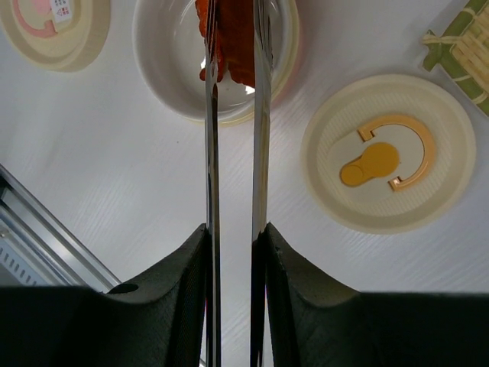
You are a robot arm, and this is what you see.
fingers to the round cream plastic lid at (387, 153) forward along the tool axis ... 7.1 cm
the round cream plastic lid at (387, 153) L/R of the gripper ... right
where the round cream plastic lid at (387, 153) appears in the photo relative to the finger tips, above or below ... above
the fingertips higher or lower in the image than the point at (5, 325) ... higher
